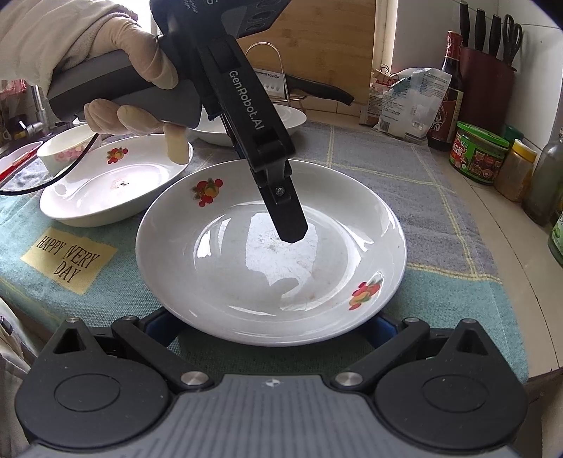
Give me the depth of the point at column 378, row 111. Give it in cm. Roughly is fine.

roughly 44 cm

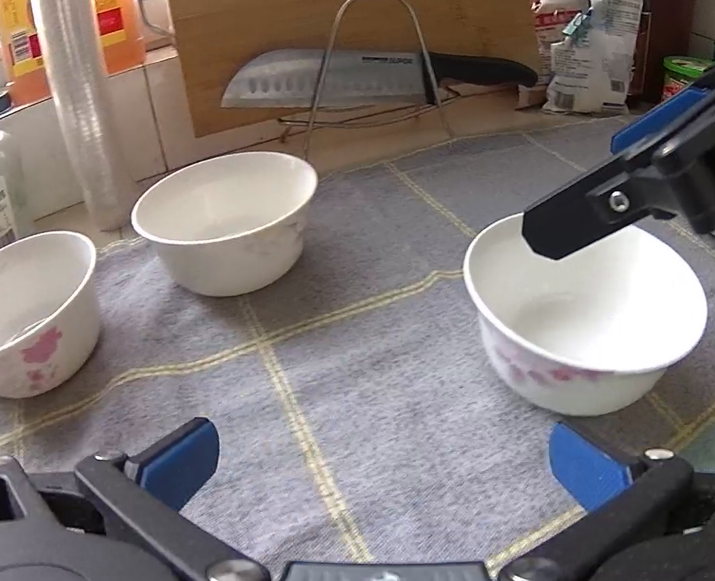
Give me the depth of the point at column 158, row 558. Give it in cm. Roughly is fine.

roughly 7 cm

